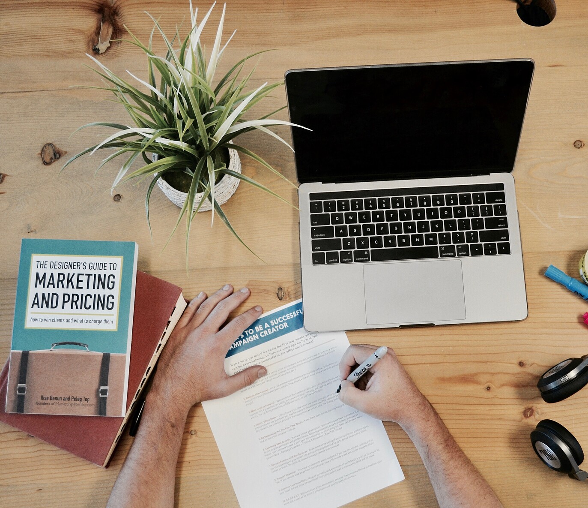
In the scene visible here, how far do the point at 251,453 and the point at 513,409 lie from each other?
1.53ft

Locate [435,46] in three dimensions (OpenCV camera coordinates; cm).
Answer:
(29, -42, 101)

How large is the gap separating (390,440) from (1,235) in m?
0.83

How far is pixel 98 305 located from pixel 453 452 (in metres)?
0.66

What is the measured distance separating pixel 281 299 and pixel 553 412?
52 centimetres

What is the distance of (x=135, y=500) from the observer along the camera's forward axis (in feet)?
2.65

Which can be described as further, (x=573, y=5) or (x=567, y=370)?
(x=573, y=5)

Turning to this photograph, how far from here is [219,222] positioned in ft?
3.14

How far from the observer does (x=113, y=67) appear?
1012 mm

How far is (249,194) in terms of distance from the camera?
38.3 inches

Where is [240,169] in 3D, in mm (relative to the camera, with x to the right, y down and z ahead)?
(-99, -154, 905)

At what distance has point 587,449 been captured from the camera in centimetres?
85

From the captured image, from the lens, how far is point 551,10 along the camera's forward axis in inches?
39.8

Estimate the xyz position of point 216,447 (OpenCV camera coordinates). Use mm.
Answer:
(-137, 340, 870)

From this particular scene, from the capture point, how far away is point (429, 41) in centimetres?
101

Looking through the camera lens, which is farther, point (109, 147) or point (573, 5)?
point (573, 5)

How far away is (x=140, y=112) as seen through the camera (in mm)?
1001

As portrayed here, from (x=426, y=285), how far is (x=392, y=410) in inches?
8.9

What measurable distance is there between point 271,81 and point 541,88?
54 cm

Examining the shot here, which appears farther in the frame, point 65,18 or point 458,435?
point 65,18

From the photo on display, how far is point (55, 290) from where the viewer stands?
2.84 ft
